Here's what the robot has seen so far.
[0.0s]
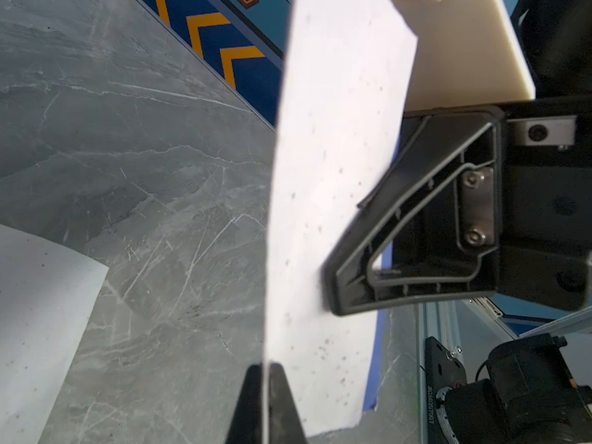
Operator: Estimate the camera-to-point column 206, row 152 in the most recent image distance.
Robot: About 0.42 m from the camera.
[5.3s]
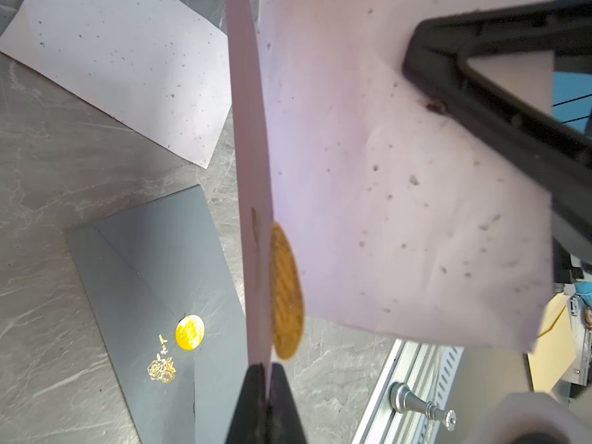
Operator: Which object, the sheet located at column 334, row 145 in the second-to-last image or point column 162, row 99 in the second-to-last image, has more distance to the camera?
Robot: Point column 162, row 99 in the second-to-last image is further away.
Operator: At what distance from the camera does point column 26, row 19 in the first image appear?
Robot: 0.34 m or so.
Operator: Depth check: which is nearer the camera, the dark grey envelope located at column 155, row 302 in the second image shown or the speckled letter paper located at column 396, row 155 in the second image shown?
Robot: The speckled letter paper is closer to the camera.
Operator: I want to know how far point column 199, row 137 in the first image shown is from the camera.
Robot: The depth is 0.42 m.
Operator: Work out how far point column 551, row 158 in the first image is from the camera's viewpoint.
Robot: Somewhere near 0.13 m.
